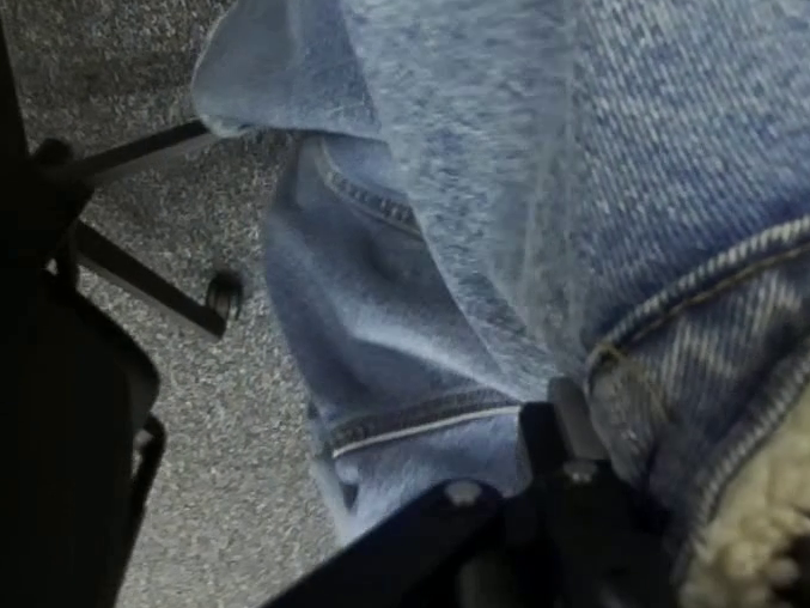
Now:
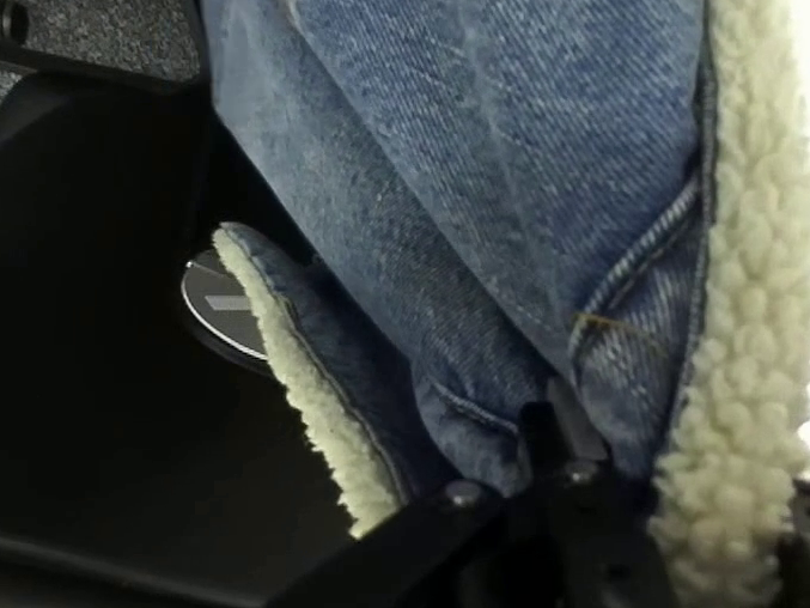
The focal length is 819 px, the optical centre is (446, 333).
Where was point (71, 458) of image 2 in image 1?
out of view
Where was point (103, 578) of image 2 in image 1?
out of view
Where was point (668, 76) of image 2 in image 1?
moved
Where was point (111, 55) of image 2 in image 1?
out of view
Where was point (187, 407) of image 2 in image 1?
out of view
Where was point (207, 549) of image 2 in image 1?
out of view
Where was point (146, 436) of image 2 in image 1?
out of view
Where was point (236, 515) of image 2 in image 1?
out of view
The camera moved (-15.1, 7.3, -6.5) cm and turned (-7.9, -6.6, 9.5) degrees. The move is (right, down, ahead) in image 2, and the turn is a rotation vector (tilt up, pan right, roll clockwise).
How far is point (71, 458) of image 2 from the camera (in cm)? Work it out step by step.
Match in image 1: out of view, so can't triangulate
Depth by eye: about 38.5 cm
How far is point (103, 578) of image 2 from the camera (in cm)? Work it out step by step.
Match in image 1: out of view, so can't triangulate
Depth by eye: about 35.3 cm
